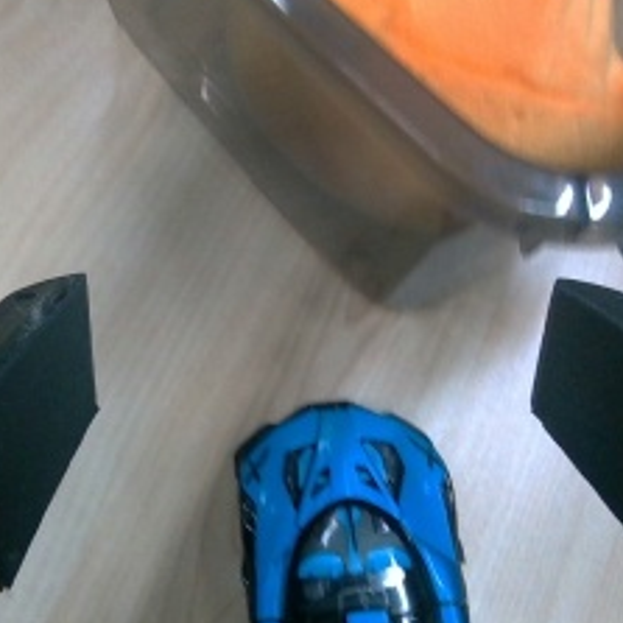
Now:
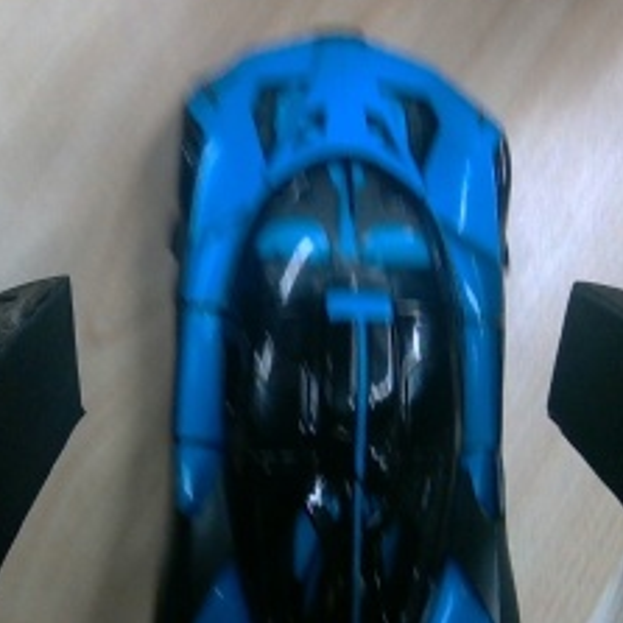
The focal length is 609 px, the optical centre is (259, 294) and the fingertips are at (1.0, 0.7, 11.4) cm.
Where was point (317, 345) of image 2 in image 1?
out of view
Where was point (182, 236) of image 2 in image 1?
[250, 571]
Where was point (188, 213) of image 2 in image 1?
[250, 553]
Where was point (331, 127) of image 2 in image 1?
[335, 480]
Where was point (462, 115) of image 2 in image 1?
[418, 457]
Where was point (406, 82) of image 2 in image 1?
[379, 435]
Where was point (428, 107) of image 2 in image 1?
[396, 451]
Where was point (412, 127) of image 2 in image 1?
[387, 463]
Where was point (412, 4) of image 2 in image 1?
[377, 354]
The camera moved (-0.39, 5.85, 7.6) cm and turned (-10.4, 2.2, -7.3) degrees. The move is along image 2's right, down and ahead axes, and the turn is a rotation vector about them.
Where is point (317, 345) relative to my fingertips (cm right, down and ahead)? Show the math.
Same point in image 1: out of view, so can't triangulate
Depth by eye ≈ 10.8 cm
Right of the camera = (x - centre x) * depth / focal length = (317 - 259) * 10.8 / 609 = 1.0 cm
Down from the camera = (y - centre y) * depth / focal length = (345 - 294) * 10.8 / 609 = 0.9 cm
From the fingertips = (right, down, depth) - fingertips = (1.0, 0.9, 10.8) - (1.0, 0.7, 11.4) = (0.0, 0.2, -0.6) cm
Would the fingertips close on that exact spot? yes
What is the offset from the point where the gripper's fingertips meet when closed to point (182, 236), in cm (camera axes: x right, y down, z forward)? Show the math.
Same point in image 1: (250, 571)
Lens distortion: small
Without the rotation = (250, 571) rotated by (10.4, -2.2, 7.3) degrees = (202, 443)
Disparity in y = 443 - 236 = 207 px
Pixels from centre = 443 - 294 = 149 px
Depth = (focal length * move down - pixels from centre * move ahead) / disparity = (609 * 5.85 - 149 * 7.6) / 207 = (3562.65 - 1132.4) / 207 = 2430.25 / 207 = 11.7 cm
Right of the camera = (x - centre x) * depth / focal length = (182 - 259) * 11.7 / 609 = -1.5 cm
Down from the camera = (y - centre y) * depth / focal length = (236 - 294) * 11.7 / 609 = -1.1 cm
From the fingertips = (right, down, depth) - fingertips = (-1.5, -1.1, 11.7) - (1.0, 0.7, 11.4) = (-2.5, -1.8, 0.3) cm
Would the fingertips close on that exact spot? maybe
